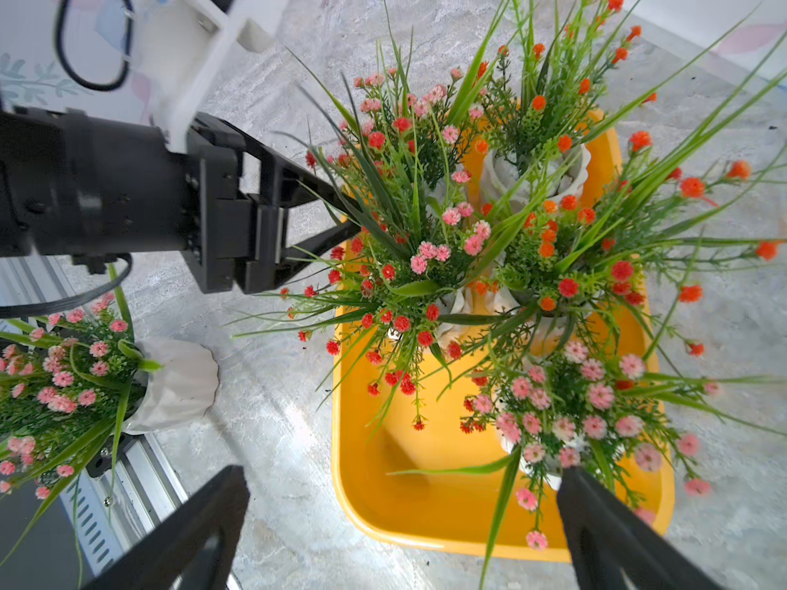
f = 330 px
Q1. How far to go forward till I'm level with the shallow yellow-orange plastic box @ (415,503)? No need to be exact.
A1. The shallow yellow-orange plastic box @ (415,503) is 0.13 meters ahead.

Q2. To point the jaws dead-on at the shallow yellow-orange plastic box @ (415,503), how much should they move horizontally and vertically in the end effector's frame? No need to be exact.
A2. To center the shallow yellow-orange plastic box @ (415,503) on the tool axis, the gripper moves 0.01 meters to the right and 0.21 meters down.

